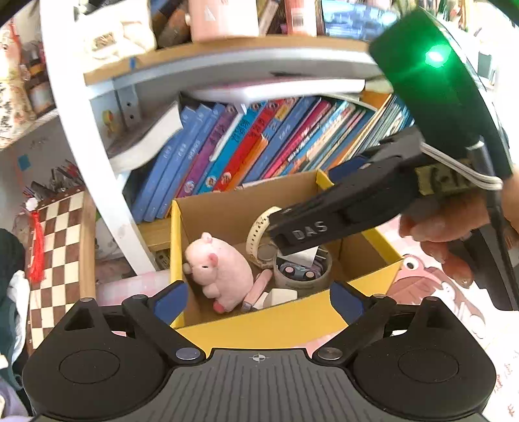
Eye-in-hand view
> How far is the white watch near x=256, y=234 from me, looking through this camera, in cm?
Approximately 33.9 cm.
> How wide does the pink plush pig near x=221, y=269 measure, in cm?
Somewhere near 6.7 cm.
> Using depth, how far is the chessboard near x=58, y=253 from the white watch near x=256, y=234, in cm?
Roughly 31.8 cm.
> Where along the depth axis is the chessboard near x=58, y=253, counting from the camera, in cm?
It's 28.1 cm away.
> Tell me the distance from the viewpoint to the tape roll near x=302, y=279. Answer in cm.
I'd say 31.3 cm.
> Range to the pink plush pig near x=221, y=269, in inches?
That's 11.3 in.
